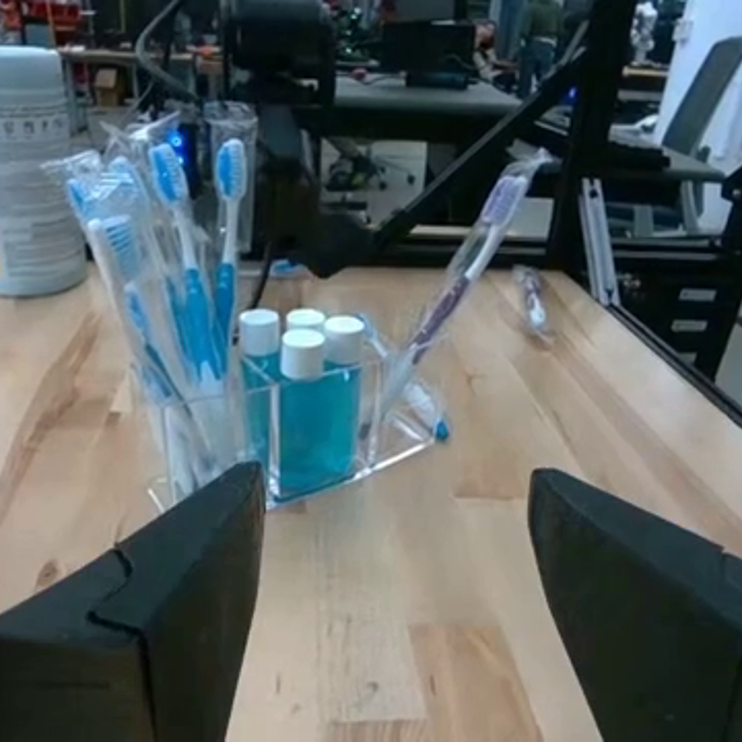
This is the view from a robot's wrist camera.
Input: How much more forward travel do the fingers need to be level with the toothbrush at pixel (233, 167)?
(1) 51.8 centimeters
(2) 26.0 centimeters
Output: 2
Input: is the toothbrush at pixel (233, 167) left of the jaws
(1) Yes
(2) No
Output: 1
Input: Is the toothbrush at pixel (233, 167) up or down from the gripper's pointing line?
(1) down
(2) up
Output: 2
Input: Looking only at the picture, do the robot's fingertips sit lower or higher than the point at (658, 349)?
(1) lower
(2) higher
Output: 1
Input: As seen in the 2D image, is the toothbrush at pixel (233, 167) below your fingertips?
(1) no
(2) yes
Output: 1
